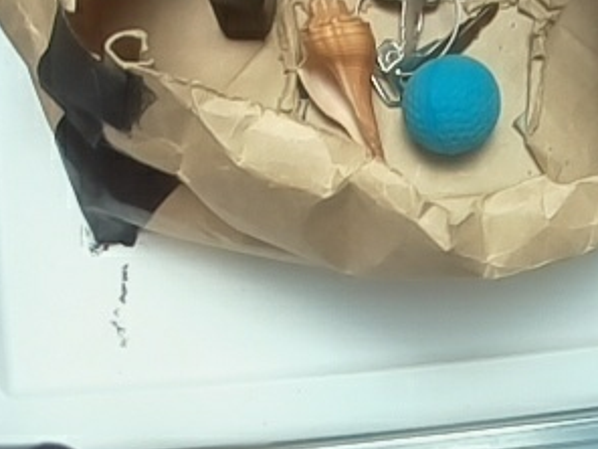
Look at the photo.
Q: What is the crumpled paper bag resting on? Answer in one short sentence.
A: The paper bag is resting on a white surface.
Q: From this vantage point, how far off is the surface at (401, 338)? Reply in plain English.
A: The z-distance from the camera to the surface at (401, 338) is 11.6 inches.
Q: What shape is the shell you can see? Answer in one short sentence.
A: It is a spiral shape that tapers to a long, narrow point.
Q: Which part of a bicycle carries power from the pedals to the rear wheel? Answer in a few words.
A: The chain
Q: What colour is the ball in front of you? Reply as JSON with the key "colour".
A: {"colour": "blue"}
